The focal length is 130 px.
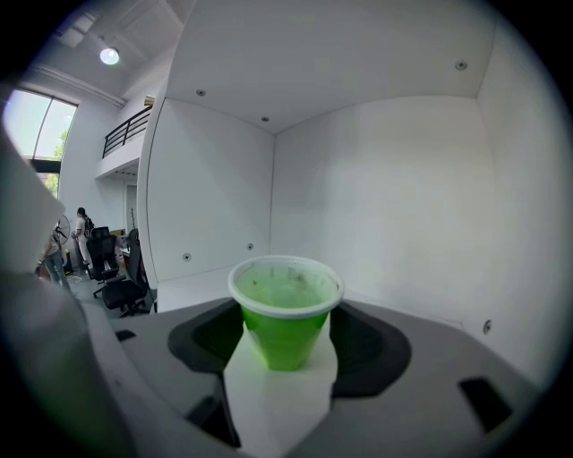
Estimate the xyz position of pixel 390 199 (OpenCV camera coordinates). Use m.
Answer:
(0.136, -0.039, 0.150)

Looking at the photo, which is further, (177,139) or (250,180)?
(250,180)

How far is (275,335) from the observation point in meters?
0.07

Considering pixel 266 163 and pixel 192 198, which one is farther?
pixel 266 163

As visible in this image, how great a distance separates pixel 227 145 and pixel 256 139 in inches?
2.76

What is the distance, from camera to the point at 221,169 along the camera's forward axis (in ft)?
0.73

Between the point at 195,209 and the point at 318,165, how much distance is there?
22.5 cm

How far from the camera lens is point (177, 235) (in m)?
0.18

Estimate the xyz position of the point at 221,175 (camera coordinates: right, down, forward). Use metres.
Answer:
(-0.120, -0.097, 0.225)

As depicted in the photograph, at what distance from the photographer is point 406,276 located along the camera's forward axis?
0.14m

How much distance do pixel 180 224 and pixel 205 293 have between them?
0.12 metres

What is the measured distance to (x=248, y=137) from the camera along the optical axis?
245 millimetres

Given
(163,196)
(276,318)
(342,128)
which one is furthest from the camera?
(342,128)

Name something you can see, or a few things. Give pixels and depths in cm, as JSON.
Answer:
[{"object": "cup", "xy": [285, 321], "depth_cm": 6.3}]

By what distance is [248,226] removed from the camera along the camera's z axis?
284mm

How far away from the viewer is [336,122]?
0.19 m

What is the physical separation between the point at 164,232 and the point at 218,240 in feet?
0.31

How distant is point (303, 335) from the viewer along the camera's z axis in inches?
2.71
